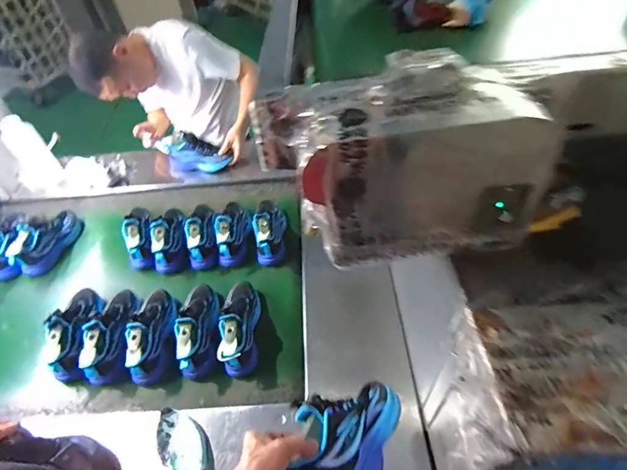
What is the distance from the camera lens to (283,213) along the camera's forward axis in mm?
1199

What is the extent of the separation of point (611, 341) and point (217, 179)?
1.260 metres

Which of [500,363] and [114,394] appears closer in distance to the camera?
[500,363]

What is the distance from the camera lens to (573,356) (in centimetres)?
44.3

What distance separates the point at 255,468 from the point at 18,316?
1016mm

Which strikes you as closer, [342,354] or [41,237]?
[342,354]

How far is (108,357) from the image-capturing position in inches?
34.98

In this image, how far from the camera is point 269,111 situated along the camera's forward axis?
43.4 cm

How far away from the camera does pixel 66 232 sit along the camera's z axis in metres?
1.227

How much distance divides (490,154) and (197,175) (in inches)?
46.87

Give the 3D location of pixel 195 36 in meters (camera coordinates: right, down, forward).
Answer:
(-0.396, -0.671, 1.260)

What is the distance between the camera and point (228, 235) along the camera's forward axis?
107.5 centimetres

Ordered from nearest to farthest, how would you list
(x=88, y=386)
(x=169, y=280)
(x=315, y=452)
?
(x=315, y=452) → (x=88, y=386) → (x=169, y=280)

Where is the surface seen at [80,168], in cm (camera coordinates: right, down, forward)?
(-85.5, -24.2, 136.9)

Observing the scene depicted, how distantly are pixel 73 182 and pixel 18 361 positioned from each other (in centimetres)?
67.3

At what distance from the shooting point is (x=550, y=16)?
2.713 feet

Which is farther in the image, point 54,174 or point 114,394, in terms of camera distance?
point 54,174

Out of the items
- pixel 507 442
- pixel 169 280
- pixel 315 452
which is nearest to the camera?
pixel 507 442

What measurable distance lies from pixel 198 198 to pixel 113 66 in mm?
508

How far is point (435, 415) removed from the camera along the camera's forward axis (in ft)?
2.316

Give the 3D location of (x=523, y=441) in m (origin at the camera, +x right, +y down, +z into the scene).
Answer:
(0.214, 0.211, 0.382)

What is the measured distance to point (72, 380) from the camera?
0.903m

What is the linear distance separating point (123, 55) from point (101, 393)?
1.042m
